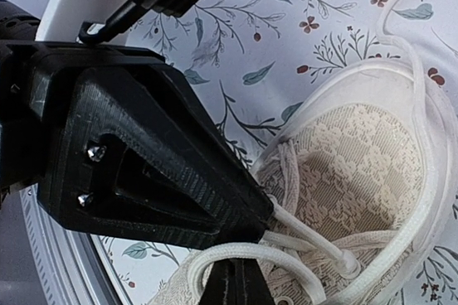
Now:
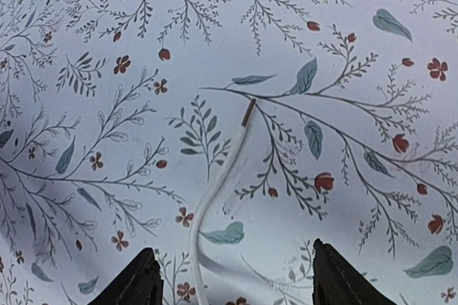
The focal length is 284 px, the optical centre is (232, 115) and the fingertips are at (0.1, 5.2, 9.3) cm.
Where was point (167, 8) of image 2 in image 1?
out of view
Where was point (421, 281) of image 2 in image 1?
out of view
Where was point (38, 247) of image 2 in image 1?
[200, 51]
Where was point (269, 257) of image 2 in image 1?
[455, 32]
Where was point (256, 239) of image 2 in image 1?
[443, 17]
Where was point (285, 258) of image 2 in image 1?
out of view
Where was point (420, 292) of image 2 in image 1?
out of view
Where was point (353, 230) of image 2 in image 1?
out of view
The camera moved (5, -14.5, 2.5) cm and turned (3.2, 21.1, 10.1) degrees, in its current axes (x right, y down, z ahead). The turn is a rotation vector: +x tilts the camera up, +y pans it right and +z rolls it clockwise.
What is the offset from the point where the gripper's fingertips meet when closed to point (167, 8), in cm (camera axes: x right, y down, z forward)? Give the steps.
Match in image 1: out of view, so can't triangulate
Depth ≈ 22.0 cm
Right of the camera ≈ -5.5 cm
Down from the camera ≈ -8.9 cm
Offset = (right, down, depth) - fingertips = (-5.5, -8.9, 22.0) - (0.1, 5.2, 9.3) = (-5.6, -14.1, 12.7) cm
Between the fingers? no
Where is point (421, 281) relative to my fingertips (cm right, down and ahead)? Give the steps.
Match in image 1: out of view, so can't triangulate
Depth ≈ 12.3 cm
Right of the camera ≈ 11.3 cm
Down from the camera ≈ 9.9 cm
Offset = (right, down, depth) - fingertips = (11.3, 9.9, 12.3) - (0.1, 5.2, 9.3) = (11.2, 4.7, 3.0) cm
Between the fingers? no
